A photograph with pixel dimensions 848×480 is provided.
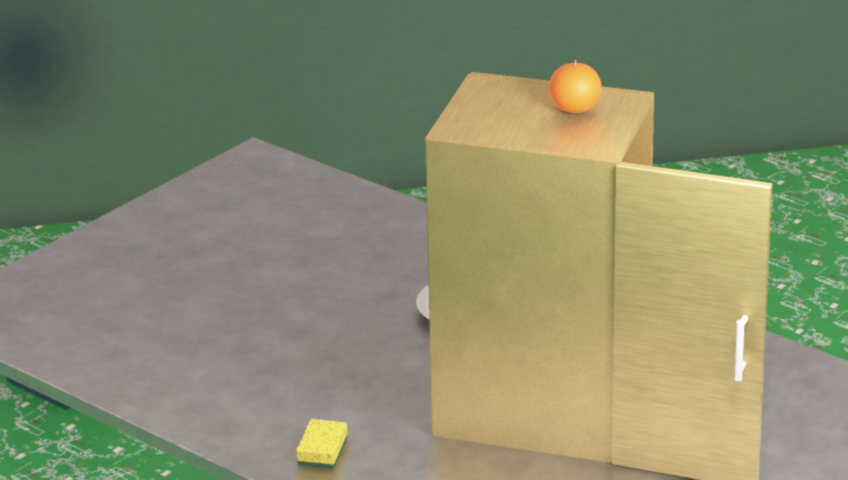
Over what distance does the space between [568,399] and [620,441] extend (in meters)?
0.105

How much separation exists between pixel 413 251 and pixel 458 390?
0.640 m

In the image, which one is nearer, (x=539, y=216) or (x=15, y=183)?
(x=539, y=216)

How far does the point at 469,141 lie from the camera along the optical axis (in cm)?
414.9

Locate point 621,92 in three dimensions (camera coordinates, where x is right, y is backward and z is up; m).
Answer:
(0.311, -4.287, 0.232)

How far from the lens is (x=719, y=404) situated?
165.58 inches

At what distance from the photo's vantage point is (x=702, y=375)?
4.192m

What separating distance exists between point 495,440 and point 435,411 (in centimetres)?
10.7

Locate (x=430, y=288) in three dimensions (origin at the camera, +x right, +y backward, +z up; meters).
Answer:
(0.010, -4.282, -0.076)

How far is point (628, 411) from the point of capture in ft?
14.010

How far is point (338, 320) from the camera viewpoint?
15.566 feet

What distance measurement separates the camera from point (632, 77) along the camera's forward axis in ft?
23.088

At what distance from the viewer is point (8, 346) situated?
15.391 ft

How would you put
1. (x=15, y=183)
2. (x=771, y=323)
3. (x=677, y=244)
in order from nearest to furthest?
(x=677, y=244), (x=771, y=323), (x=15, y=183)

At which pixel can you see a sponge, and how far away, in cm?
(322, 443), 435.1 cm

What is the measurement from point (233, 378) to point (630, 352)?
74.0 centimetres

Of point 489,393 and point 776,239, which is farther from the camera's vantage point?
point 776,239

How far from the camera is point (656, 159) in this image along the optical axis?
716.6 cm
